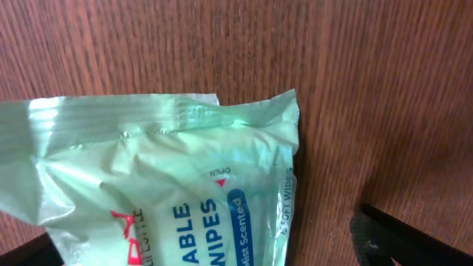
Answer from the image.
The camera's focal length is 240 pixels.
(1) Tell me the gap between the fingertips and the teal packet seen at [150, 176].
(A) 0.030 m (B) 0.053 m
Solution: (B) 0.053 m
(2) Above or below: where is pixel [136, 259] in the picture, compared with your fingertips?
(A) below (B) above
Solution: (A) below
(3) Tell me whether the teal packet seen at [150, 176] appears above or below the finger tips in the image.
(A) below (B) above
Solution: (B) above
